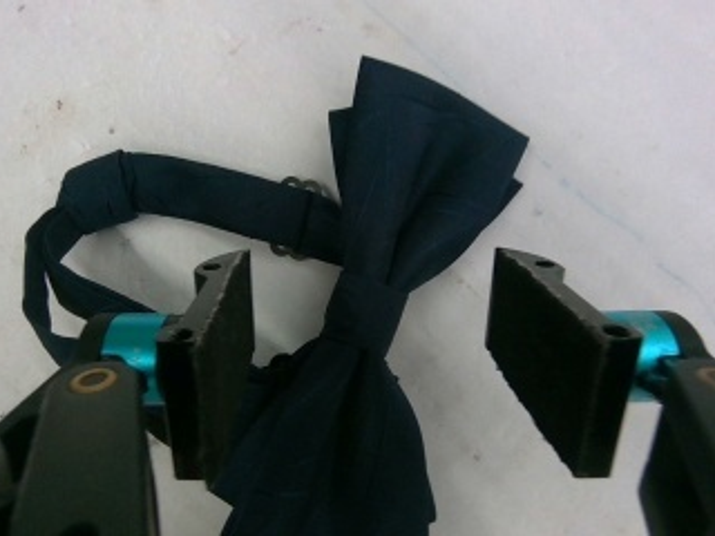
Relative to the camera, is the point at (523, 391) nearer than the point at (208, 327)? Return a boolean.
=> False
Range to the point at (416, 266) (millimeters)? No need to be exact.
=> Around 100mm
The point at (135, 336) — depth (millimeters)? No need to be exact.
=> Around 73mm
